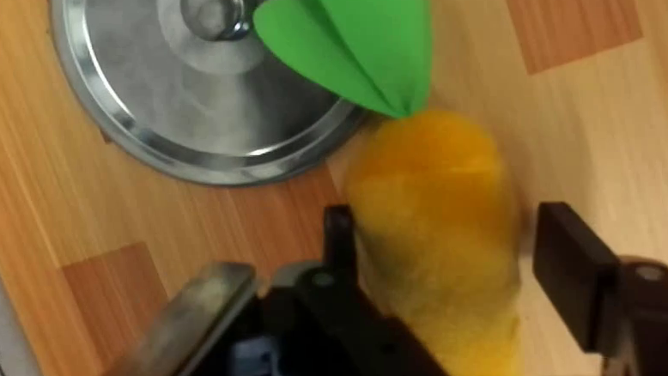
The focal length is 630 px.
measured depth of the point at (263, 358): 0.116 m
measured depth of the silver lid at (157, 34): 0.181 m
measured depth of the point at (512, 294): 0.162 m
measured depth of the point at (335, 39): 0.164 m
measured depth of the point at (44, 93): 0.191 m
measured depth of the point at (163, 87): 0.183 m
